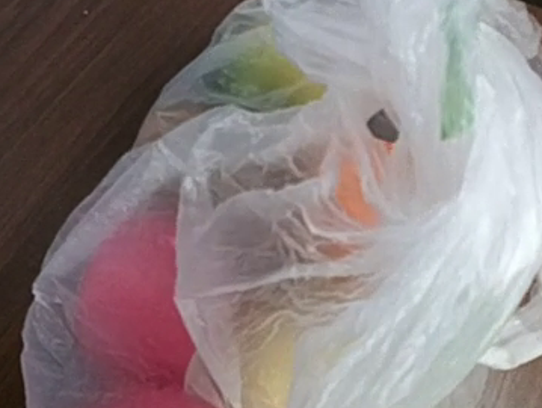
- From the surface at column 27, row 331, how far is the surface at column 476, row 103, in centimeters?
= 22.6
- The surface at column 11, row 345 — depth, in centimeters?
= 23.2
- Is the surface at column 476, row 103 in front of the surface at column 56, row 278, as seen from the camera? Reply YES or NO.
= YES
